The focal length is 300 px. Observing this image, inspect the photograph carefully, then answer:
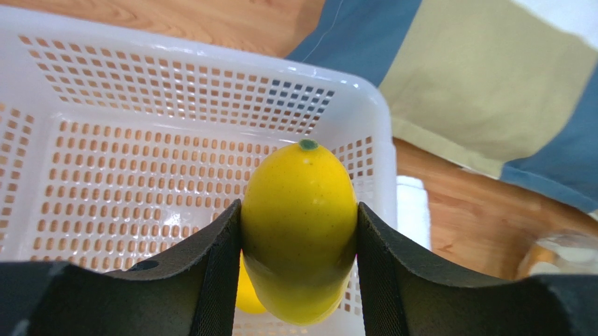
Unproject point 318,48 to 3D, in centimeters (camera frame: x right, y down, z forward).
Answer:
(1.6, -12.5, 31.0)

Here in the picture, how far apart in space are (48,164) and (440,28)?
0.396 metres

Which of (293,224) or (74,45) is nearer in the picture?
(293,224)

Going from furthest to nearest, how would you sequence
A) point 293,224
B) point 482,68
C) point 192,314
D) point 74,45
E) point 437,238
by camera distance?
point 437,238 → point 482,68 → point 74,45 → point 293,224 → point 192,314

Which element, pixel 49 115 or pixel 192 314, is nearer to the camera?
pixel 192 314

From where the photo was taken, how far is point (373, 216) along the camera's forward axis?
0.122 m

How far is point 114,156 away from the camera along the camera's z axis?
11.86 inches

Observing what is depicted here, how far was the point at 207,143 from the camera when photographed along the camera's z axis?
33.2 cm

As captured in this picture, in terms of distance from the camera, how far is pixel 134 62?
0.254m

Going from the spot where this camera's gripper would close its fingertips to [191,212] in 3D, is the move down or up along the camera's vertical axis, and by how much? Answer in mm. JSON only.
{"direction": "down", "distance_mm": 24}

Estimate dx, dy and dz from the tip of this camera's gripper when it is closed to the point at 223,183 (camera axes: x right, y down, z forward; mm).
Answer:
(-86, -6, 180)

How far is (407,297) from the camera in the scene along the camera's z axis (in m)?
0.073

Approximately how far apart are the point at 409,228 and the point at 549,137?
183mm

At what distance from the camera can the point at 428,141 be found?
13.83 inches

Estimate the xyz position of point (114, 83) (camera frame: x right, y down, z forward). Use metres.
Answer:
(-0.174, -0.081, 0.276)

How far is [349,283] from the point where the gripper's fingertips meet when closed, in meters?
0.164

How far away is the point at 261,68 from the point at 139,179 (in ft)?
0.553

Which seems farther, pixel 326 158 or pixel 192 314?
pixel 326 158

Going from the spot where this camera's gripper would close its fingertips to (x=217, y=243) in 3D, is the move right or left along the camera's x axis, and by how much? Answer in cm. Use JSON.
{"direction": "left", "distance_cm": 2.6}

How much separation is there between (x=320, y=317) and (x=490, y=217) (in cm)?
37.7

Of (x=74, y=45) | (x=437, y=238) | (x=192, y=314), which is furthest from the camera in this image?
(x=437, y=238)

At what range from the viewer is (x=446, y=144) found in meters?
0.353

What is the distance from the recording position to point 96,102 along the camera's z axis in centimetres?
29.4

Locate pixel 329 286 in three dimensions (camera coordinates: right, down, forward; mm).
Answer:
(12, 51, 132)

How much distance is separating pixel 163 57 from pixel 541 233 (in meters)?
0.542

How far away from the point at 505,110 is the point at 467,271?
0.304 meters

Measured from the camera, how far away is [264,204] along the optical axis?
0.395 feet
